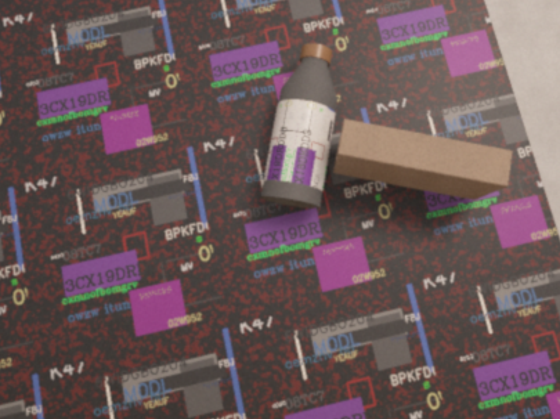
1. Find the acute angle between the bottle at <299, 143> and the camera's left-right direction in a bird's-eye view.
around 80 deg
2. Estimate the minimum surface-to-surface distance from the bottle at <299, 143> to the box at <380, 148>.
around 0.7 centimeters
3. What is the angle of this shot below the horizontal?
around 83 deg
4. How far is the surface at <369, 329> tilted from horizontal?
around 0 deg
